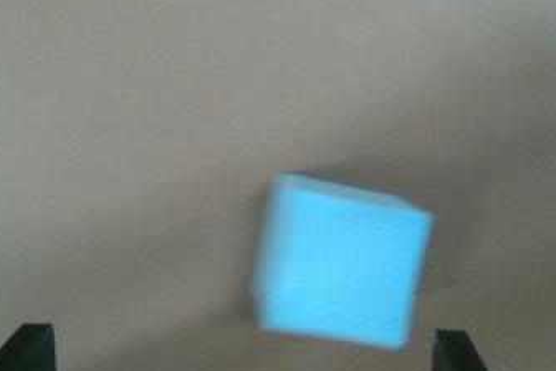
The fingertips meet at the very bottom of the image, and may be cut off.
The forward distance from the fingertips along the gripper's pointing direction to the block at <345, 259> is 0.11 m.
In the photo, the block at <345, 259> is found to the right of the gripper.
